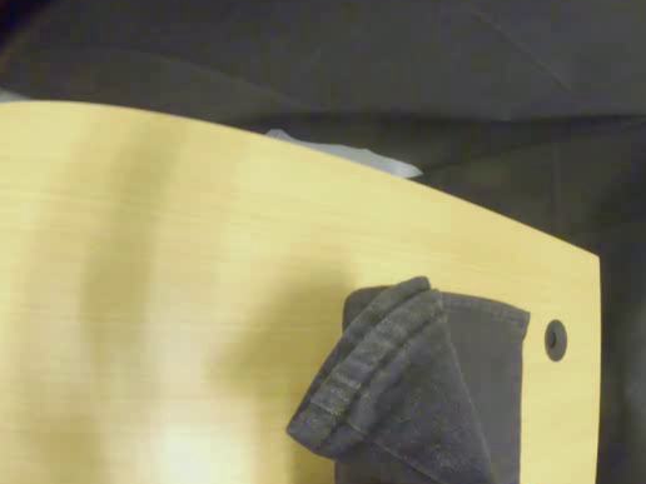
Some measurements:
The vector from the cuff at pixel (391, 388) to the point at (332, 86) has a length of 0.967 metres.
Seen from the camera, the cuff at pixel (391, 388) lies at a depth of 0.137 metres.
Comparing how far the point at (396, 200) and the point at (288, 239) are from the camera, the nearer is the point at (288, 239).
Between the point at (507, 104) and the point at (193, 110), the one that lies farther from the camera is the point at (193, 110).
